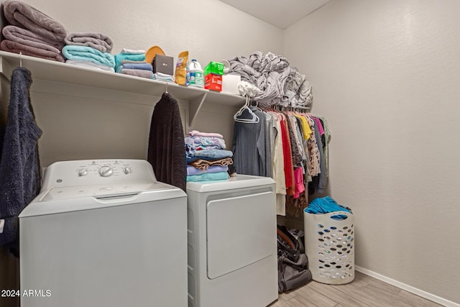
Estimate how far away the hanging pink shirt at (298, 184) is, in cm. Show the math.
Endpoints: (299, 166), (298, 197)
Physical size ~ 28.0 cm
Size in the image = sqrt((299 - 298)**2 + (197 - 166)**2) = 31 px
Focal length ~ 220 px
Depth = focal length * physical size / size in the image = 220 * 28.0 / 31 = 198.7 cm
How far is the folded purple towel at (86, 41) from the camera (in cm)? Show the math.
Endpoints: (66, 36), (112, 46)
Physical size ~ 27.6 cm
Size in the image = sqrt((112 - 66)**2 + (46 - 36)**2) = 47 px
Depth = focal length * physical size / size in the image = 220 * 27.6 / 47 = 129.2 cm
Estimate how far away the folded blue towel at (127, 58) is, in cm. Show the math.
Endpoints: (114, 61), (144, 54)
Physical size ~ 20.4 cm
Size in the image = sqrt((144 - 114)**2 + (61 - 54)**2) = 31 px
Depth = focal length * physical size / size in the image = 220 * 20.4 / 31 = 144.8 cm
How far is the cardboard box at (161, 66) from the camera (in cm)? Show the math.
Endpoints: (151, 64), (174, 64)
Physical size ~ 15.6 cm
Size in the image = 174 - 151 = 23 px
Depth = focal length * physical size / size in the image = 220 * 15.6 / 23 = 149.2 cm
